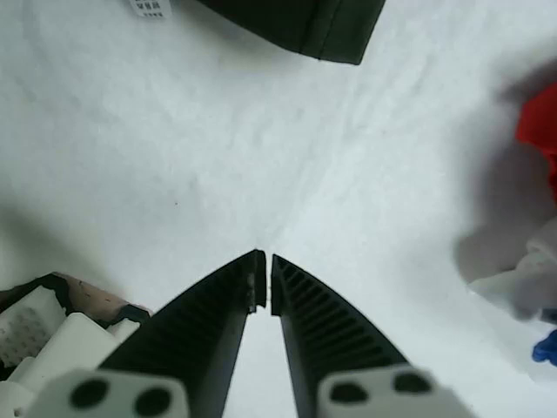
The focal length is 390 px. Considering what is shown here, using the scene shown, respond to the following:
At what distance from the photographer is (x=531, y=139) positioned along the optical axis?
0.14 m

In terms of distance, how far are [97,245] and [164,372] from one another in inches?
6.36

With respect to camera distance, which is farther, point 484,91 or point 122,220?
point 122,220

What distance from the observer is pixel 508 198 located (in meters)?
0.18

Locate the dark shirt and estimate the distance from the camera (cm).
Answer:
(305, 23), 11.9 cm

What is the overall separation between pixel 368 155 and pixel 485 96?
51 millimetres

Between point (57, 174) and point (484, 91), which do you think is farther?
point (57, 174)

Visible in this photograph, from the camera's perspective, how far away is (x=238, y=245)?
0.687ft

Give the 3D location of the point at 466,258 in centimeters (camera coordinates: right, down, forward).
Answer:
(9.0, 2.5, 19.8)

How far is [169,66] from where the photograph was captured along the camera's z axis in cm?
16.7

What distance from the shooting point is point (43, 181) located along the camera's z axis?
203 millimetres

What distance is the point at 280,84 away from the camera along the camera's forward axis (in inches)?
6.51

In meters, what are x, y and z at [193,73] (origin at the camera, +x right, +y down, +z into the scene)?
(-0.040, -0.058, 0.167)

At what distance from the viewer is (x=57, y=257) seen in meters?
0.23

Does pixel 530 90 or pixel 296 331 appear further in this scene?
pixel 530 90

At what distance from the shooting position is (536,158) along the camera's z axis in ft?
0.55

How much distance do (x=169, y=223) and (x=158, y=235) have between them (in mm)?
11

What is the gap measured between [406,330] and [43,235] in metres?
0.21
